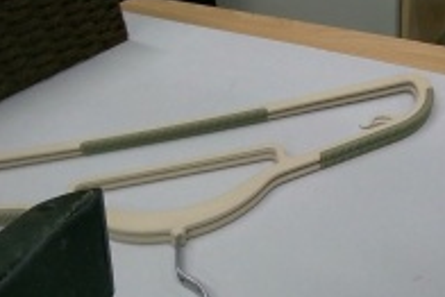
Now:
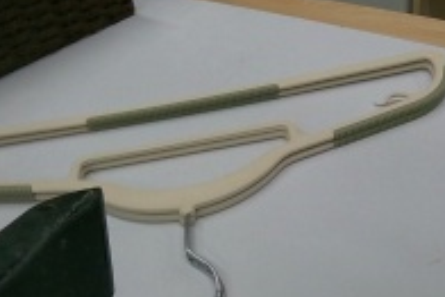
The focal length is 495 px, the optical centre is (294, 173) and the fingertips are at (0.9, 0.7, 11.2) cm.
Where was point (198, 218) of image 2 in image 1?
[189, 239]
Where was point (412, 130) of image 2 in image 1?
[397, 150]
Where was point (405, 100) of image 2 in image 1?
[388, 123]
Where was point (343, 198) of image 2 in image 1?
[330, 217]
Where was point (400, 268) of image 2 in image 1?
[387, 285]
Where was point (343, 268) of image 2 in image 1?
[331, 285]
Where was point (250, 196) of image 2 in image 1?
[240, 216]
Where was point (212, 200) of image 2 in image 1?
[203, 221]
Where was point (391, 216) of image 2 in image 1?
[377, 234]
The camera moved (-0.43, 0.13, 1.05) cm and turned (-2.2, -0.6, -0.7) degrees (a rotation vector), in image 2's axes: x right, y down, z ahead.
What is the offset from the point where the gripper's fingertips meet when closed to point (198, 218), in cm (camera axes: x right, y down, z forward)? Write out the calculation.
Same point in image 1: (189, 239)
Lens distortion: small
Without the rotation = (189, 239) rotated by (2.2, 0.6, 0.7) degrees = (194, 218)
Parallax in x = 194 - 198 = -4 px, too small to triangulate
Estimated depth ≈ 29.7 cm
Right of the camera = (x - centre x) * depth / focal length = (198 - 294) * 29.7 / 495 = -5.8 cm
Down from the camera = (y - centre y) * depth / focal length = (218 - 173) * 29.7 / 495 = 2.7 cm
Offset = (right, down, depth) - fingertips = (-5.8, 2.7, 29.7) - (0.9, 0.7, 11.2) = (-6.7, 2.0, 18.5) cm
If I closed now, would that point be between the fingertips? no
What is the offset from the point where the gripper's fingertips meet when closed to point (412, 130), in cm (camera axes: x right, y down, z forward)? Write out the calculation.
Same point in image 1: (397, 150)
Lens distortion: small
Without the rotation = (397, 150) rotated by (2.2, 0.6, 0.7) degrees = (403, 132)
Parallax in x = 403 - 412 = -9 px, too small to triangulate
Estimated depth ≈ 34.2 cm
Right of the camera = (x - centre x) * depth / focal length = (412 - 294) * 34.2 / 495 = 8.2 cm
Down from the camera = (y - centre y) * depth / focal length = (130 - 173) * 34.2 / 495 = -3.0 cm
Offset = (right, down, depth) - fingertips = (8.2, -3.0, 34.2) - (0.9, 0.7, 11.2) = (7.3, -3.7, 23.0) cm
If I closed now, would that point be between the fingertips? no
